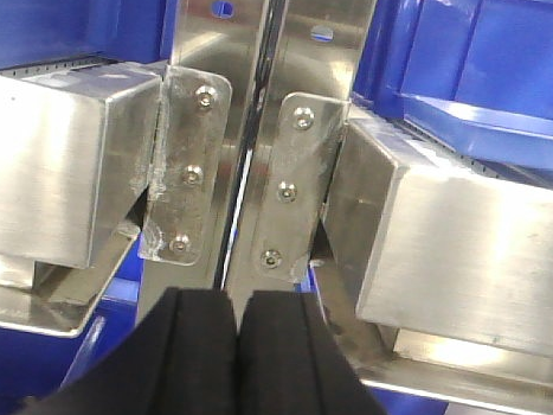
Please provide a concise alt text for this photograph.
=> Close-up of riveted metal shelving with blue surfaces behind it, seen from above a dark gripper.
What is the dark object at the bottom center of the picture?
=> It appears to be the pair of dark fingers belonging to the gripper that carries the camera.
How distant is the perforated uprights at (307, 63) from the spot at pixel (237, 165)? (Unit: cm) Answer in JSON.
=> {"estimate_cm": 7.2}
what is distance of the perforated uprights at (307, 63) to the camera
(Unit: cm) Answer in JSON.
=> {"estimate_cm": 32.5}
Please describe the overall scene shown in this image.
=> The image shows a close view of a shiny metal structure in which two upright posts stand side by side, each with a riveted plate attached. Thick metal beams extend to the left and right, and bright blue surfaces are visible behind and below them. A dark two-fingered gripper reaches in from the bottom edge.
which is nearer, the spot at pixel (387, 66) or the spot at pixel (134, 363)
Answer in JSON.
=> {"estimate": "spot at pixel (134, 363)"}
